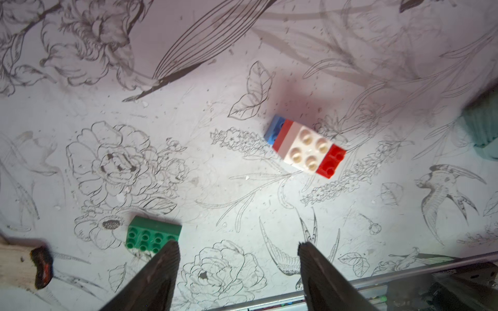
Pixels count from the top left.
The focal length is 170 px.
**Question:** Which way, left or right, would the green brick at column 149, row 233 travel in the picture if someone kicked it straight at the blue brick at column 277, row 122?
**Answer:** right

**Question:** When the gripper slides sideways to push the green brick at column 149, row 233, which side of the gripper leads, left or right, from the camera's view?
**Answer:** left

